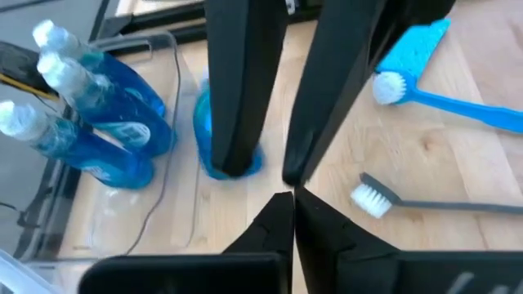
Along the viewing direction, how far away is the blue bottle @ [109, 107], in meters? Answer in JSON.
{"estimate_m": 0.271}
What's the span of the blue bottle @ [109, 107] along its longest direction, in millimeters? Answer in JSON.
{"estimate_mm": 162}
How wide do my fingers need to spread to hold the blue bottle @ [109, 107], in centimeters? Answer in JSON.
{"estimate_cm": 5.0}
